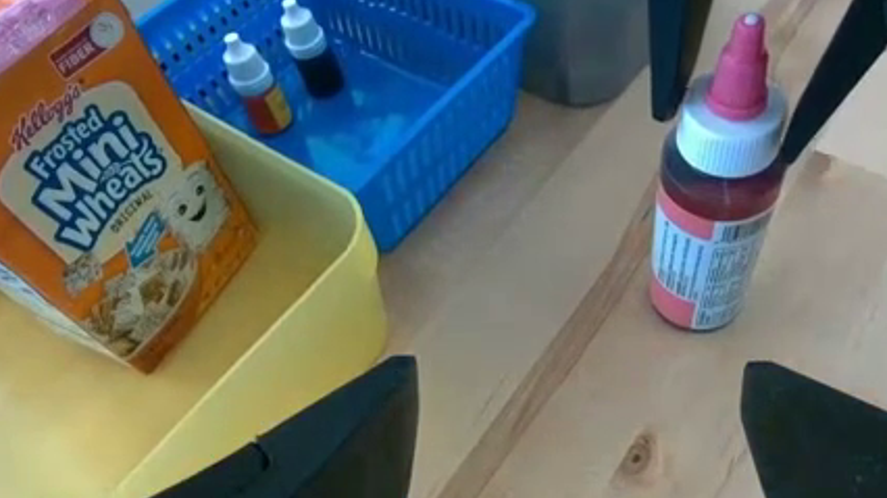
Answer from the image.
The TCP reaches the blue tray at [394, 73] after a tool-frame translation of 74 mm to the left, 32 mm up and 251 mm forward.
